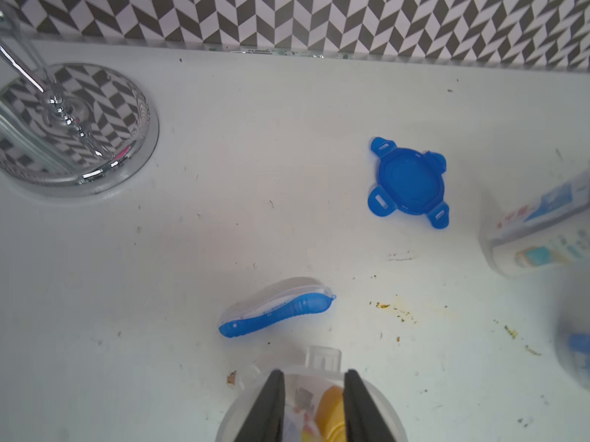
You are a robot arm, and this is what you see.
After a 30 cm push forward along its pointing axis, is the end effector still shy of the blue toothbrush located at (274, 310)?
nope
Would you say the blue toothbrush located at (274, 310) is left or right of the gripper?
left
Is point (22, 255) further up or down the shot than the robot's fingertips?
up
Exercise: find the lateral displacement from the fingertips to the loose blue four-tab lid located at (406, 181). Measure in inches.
right: 5.0 in
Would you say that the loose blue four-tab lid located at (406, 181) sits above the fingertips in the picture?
yep
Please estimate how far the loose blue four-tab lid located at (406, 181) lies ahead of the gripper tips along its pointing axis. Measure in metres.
about 0.236 m
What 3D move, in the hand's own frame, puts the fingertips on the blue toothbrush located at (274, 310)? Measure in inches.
left: 1.0 in, down: 2.9 in and forward: 4.5 in
